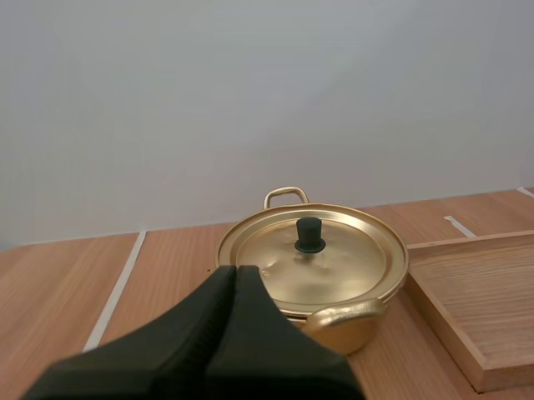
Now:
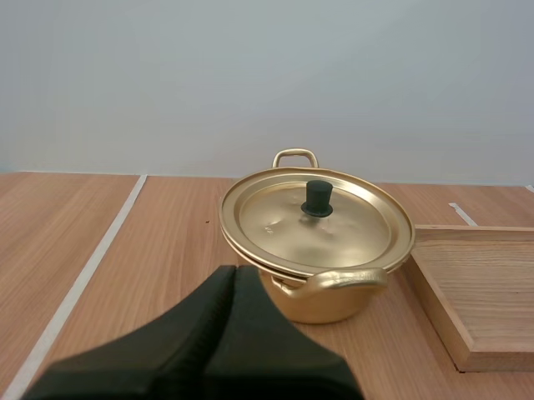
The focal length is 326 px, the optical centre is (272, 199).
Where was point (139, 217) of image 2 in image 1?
[142, 274]
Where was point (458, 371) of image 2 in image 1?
[476, 392]
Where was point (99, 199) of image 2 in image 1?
[101, 262]
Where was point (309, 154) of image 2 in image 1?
[297, 191]
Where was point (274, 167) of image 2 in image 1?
[266, 208]
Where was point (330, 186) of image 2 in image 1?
[320, 221]
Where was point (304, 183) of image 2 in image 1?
[295, 221]
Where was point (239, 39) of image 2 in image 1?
[218, 93]
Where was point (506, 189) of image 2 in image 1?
[497, 195]
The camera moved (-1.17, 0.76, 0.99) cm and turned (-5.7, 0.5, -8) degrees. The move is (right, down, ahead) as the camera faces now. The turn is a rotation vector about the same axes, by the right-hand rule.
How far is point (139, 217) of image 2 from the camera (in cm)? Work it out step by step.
Same point in image 1: (142, 274)
Lens distortion: small
With the camera's turn undone = (142, 274) rotated by (5.7, -0.5, 8) degrees = (134, 222)
Parallax in x = 134 - 139 = -5 px, too small to triangulate
Depth ≈ 39.0 cm
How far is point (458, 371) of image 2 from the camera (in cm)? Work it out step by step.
Same point in image 1: (476, 392)
Lens distortion: small
With the camera's turn undone = (476, 392) rotated by (5.7, -0.5, 8) degrees = (436, 374)
Parallax in x = 436 - 458 = -22 px
Pixels from centre = 436 - 272 = 164 px
Depth = (focal length * move right - pixels from centre * move ahead) / parallax = (326 * (-1.17) - 164 * 0.99) / (-22) = (-381.42 - 162.36) / (-22) = -543.78 / (-22) = 24.7 cm
